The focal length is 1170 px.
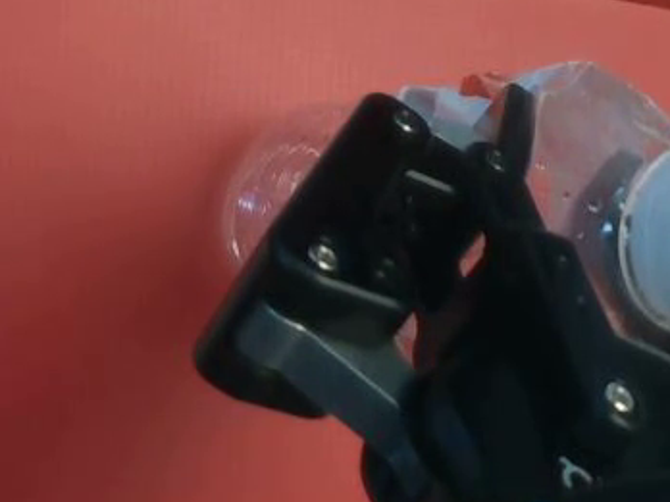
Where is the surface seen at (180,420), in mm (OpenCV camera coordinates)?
(-50, 55, 380)

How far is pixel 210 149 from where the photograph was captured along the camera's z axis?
0.38m

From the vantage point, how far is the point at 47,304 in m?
0.36

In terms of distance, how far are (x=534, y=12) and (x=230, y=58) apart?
0.11 meters

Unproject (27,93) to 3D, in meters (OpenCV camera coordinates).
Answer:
(-0.091, -0.046, 0.361)

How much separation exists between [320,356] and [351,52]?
24.3cm

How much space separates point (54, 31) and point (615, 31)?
0.20m

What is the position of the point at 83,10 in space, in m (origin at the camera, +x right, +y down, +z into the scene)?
(-0.075, -0.072, 0.365)

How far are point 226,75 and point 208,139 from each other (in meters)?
0.02

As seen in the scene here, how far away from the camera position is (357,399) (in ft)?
0.54

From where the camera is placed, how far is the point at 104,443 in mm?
372

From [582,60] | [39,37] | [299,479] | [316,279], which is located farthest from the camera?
[582,60]

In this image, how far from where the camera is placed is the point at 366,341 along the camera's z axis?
170 mm

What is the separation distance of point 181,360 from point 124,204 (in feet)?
0.17

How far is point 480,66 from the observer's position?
1.351 ft

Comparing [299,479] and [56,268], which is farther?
[299,479]

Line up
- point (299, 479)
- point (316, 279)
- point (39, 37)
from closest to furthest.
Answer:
point (316, 279) < point (39, 37) < point (299, 479)

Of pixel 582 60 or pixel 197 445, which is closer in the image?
pixel 197 445

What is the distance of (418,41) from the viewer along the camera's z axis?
40.3cm

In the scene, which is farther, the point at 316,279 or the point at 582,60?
the point at 582,60

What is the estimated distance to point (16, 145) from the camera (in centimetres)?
36.0

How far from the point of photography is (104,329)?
371 mm

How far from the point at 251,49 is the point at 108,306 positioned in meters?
0.09
